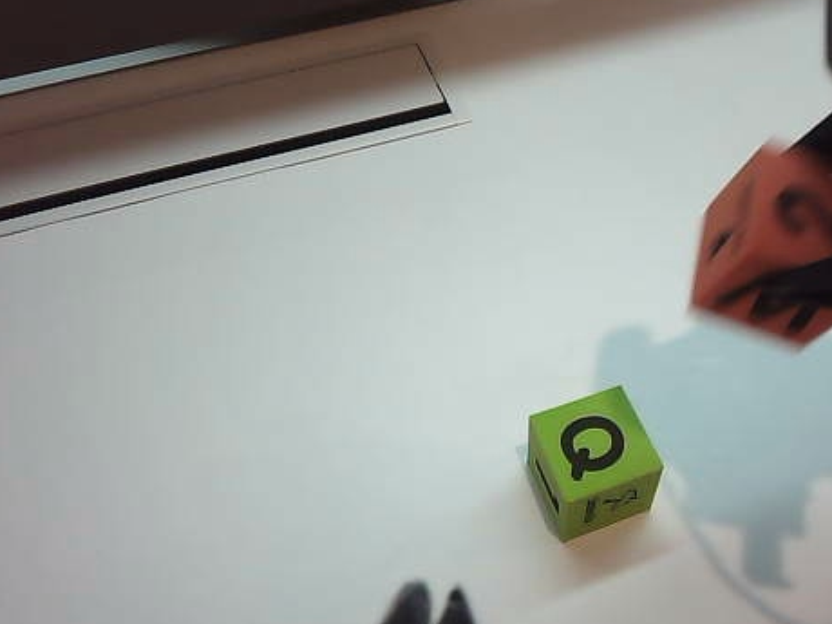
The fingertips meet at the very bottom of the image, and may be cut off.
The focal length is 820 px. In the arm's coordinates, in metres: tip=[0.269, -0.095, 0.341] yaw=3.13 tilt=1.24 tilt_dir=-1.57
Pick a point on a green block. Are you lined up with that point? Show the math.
Green block: at (595, 465)
Going straight down, the gripper lands: below the picture
Error right in the picture: about 0.037 m
Error up in the picture: about 0.170 m
Picture right, in the arm's axes = (cos(yaw), sin(yaw)) = (cos(3.13), sin(3.13)) = (-1.000, 0.012)
Picture up, in the arm's axes = (-sin(yaw), cos(yaw)) = (-0.012, -1.000)
Move = error right * picture right + error up * picture up = 0.037 * (-1.000, 0.012) + 0.170 * (-0.012, -1.000) = (-0.039, -0.170) m
Goal = tip + move = (0.269, -0.095) + (-0.039, -0.170) = (0.230, -0.265) m
Length of the move = sqrt((-0.039)^2 + (-0.170)^2) = 0.174 m
Lined up (within 0.02 m)? 0.174 >= 0.02, so no
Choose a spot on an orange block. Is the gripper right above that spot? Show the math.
Orange block: at (784, 212)
Going straight down, the gripper lands: below the picture
Error right in the picture: about 0.101 m
Error up in the picture: about 0.188 m
Picture right, in the arm's axes = (cos(yaw), sin(yaw)) = (cos(3.13), sin(3.13)) = (-1.000, 0.012)
Picture up, in the arm's axes = (-sin(yaw), cos(yaw)) = (-0.012, -1.000)
Move = error right * picture right + error up * picture up = 0.101 * (-1.000, 0.012) + 0.188 * (-0.012, -1.000) = (-0.103, -0.187) m
Goal = tip + move = (0.269, -0.095) + (-0.103, -0.187) = (0.166, -0.282) m
Length of the move = sqrt((-0.103)^2 + (-0.187)^2) = 0.213 m
Lined up (within 0.02 m)? 0.213 >= 0.02, so no
